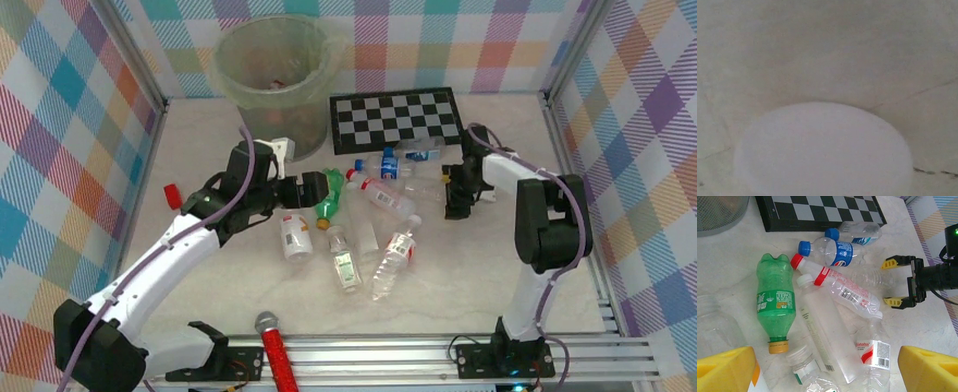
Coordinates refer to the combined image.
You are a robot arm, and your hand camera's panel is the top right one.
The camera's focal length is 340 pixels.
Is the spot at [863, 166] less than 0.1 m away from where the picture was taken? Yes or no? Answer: yes
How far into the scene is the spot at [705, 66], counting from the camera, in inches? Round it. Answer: Roughly 3 in from the viewpoint.
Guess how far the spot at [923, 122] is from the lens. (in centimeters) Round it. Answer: It's about 7 cm away.
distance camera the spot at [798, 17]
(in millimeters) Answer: The spot at [798, 17] sits about 65 mm away.
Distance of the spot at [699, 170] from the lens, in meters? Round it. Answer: The spot at [699, 170] sits about 0.10 m away.
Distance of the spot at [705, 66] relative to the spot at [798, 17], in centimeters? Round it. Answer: approx 3 cm
